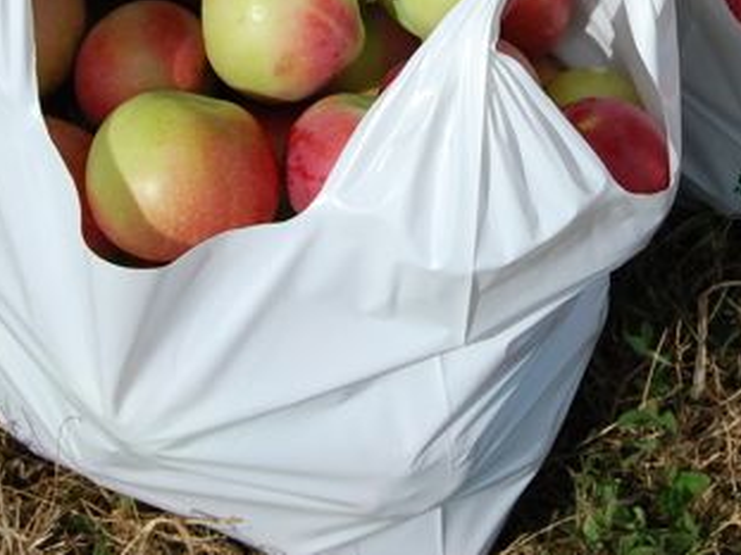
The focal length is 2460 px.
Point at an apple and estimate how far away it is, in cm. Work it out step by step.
Pixel: (179, 172)
Edges: (89, 189), (272, 158)
Apparent size = sqrt((272 - 89)**2 + (189 - 158)**2) = 186 px
Actual size ~ 7.4 cm
Distance from the camera = focal length * actual size / apparent size = 2460 * 7.4 / 186 = 97.9 cm
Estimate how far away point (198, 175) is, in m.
0.969
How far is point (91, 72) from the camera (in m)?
1.039
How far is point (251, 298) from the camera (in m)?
0.944
